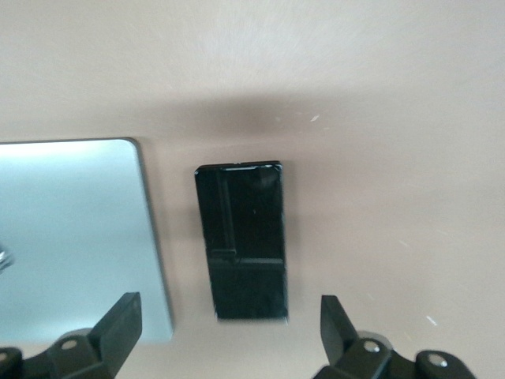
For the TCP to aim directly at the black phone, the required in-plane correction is 0.1 cm to the right and 0.5 cm up.
